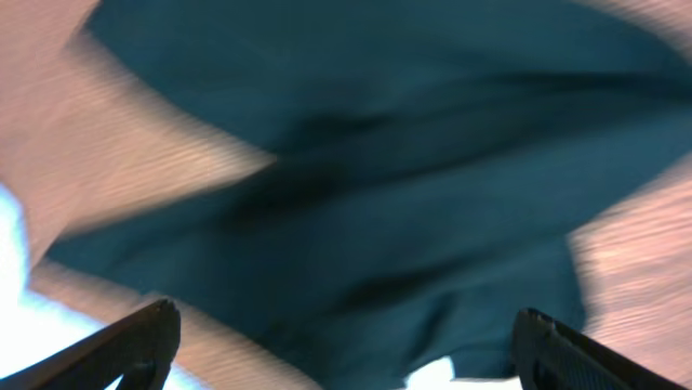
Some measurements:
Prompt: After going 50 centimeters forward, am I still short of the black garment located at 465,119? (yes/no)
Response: No

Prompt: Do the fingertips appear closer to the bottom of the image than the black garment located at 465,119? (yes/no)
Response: Yes

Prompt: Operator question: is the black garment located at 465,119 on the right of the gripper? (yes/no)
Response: Yes

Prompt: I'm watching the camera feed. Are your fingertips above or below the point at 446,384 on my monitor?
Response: Above

